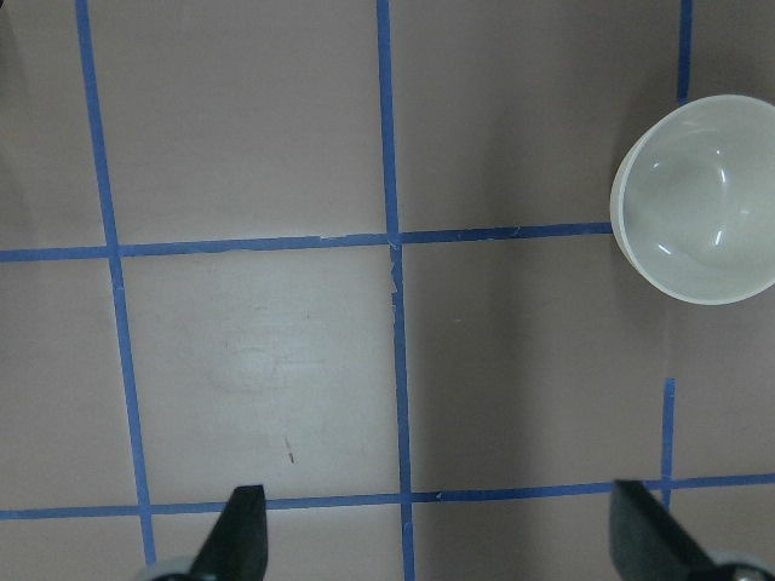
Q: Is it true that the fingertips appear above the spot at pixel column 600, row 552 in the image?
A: yes
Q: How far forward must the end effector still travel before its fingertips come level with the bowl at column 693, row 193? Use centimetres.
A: 32.2
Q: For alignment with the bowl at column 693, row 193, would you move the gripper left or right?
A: right
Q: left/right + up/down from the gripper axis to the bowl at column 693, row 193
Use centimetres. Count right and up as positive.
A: (23.7, 10.5)
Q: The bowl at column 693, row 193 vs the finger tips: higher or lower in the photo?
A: higher
